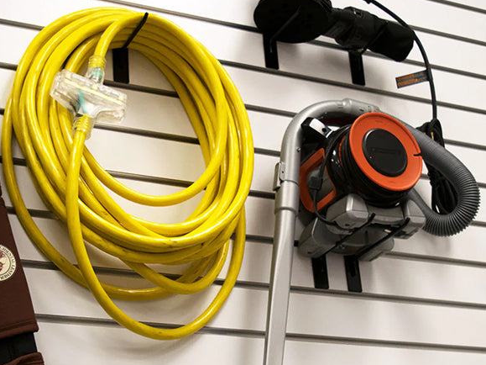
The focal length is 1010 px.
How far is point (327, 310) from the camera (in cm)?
157.0
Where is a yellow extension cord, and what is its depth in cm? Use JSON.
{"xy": [92, 182], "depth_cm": 137.9}
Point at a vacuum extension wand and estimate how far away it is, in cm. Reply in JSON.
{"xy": [289, 227], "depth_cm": 146.9}
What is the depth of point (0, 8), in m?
1.503
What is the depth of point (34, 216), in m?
1.438
